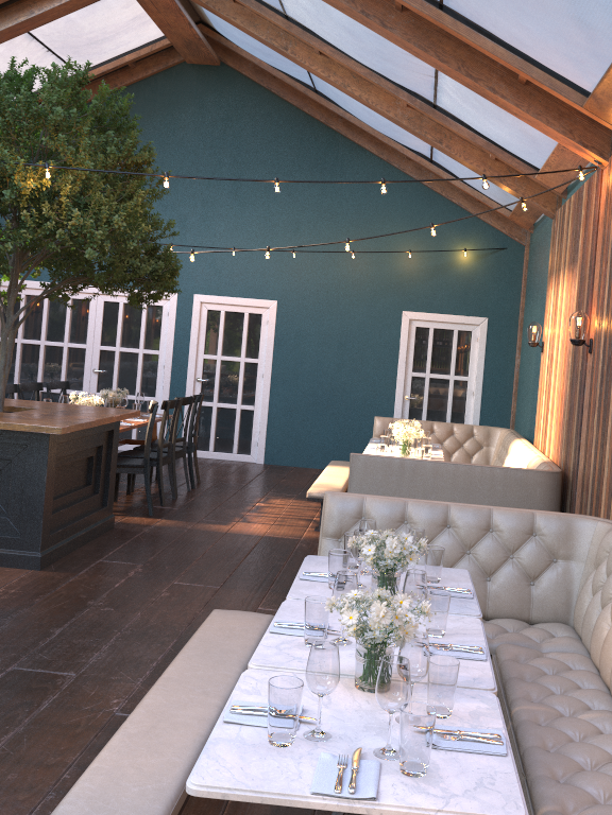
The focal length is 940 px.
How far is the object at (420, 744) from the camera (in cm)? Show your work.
Edges: (420, 702), (409, 776)
Real size ≈ 18.4 cm
Apparent size = sqrt((420 - 409)^2 + (776 - 702)^2) = 75 px
Distance = focal length * real size / apparent size = 940 * 18.4 / 75 = 230.6 cm
